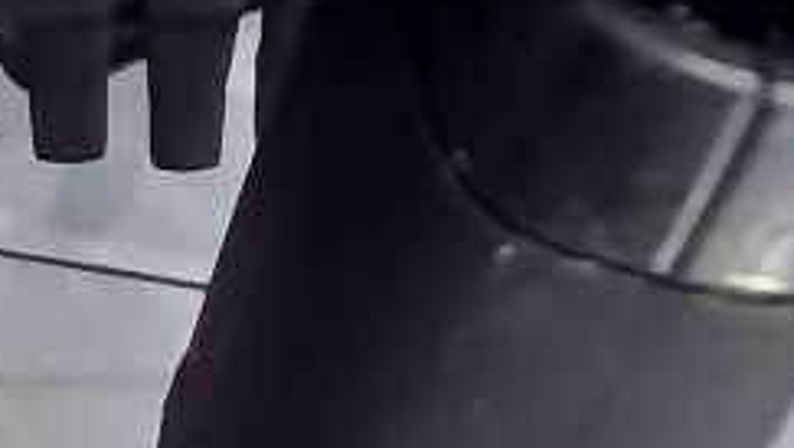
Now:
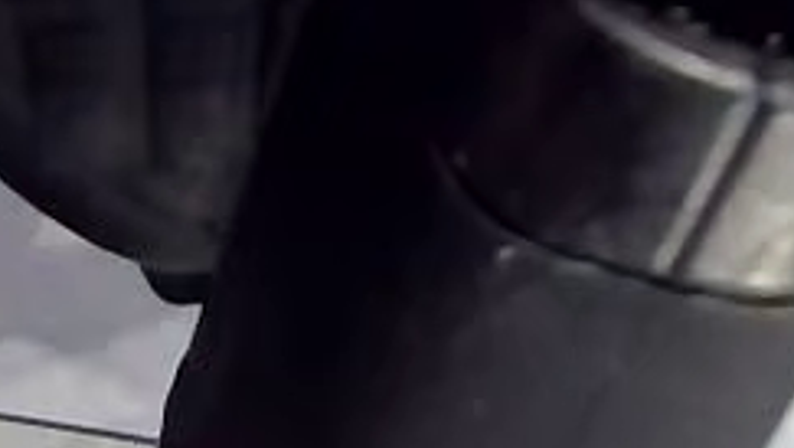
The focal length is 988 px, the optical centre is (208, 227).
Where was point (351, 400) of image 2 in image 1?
on the gripper
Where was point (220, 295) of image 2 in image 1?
on the gripper
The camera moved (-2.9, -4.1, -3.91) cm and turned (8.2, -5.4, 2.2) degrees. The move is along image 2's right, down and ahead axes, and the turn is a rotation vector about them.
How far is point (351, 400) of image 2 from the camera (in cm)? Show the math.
Match in image 1: it moves with the camera, so can't triangulate
Depth ≈ 6.0 cm
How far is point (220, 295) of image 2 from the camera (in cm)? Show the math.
Match in image 1: it moves with the camera, so can't triangulate
Depth ≈ 7.1 cm
